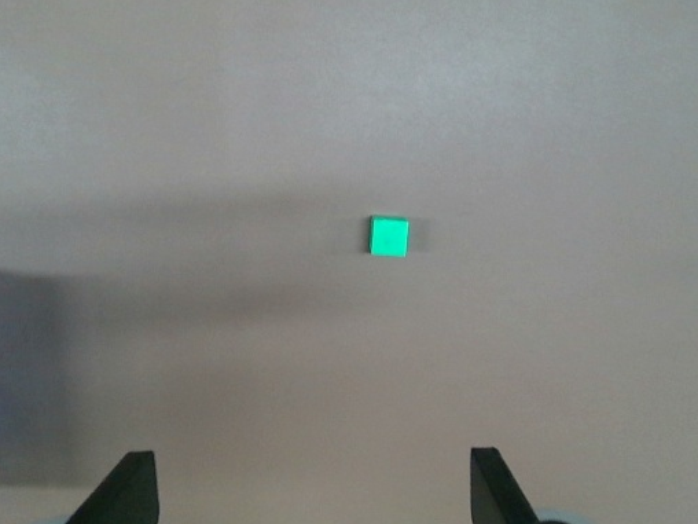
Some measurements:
The surface at (235, 314) appears at a camera distance of 588 mm.
The surface at (179, 158) lies at roughly 547 mm from the camera.
From the viewpoint of this photo, the surface at (296, 227) is 565 mm away.
